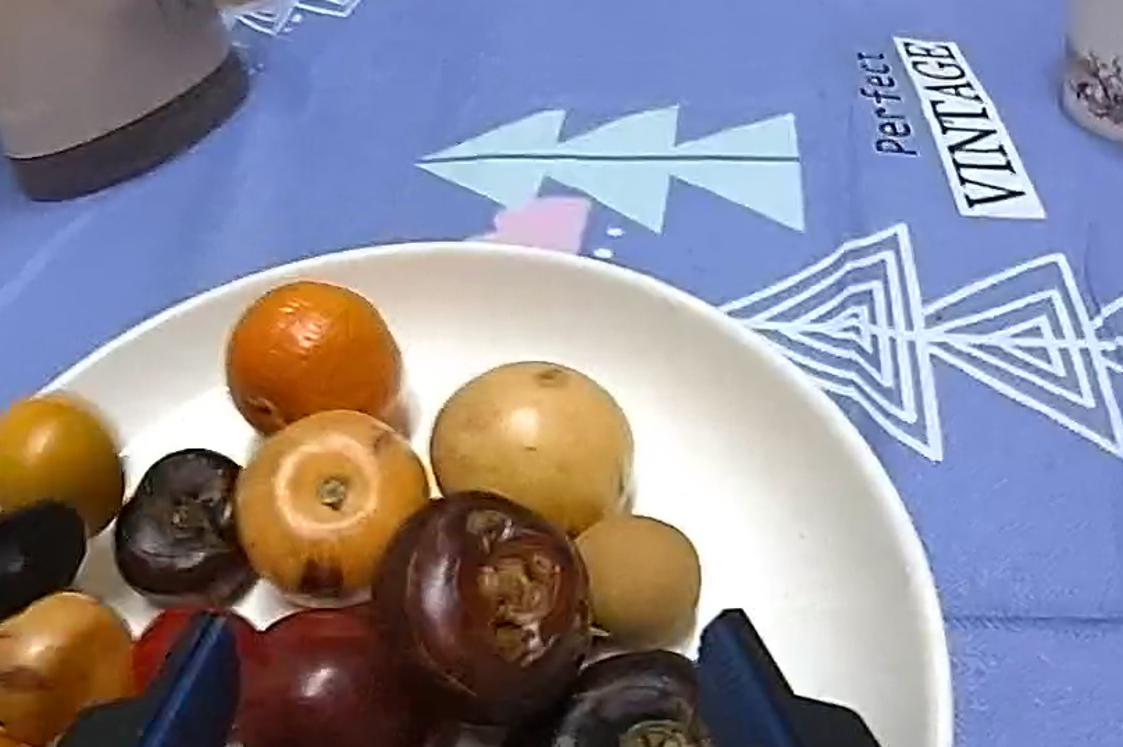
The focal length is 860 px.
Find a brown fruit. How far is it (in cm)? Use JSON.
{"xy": [484, 604], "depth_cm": 14.5}
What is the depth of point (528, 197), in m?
0.326
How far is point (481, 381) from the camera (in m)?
0.193
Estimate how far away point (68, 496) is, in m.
0.192
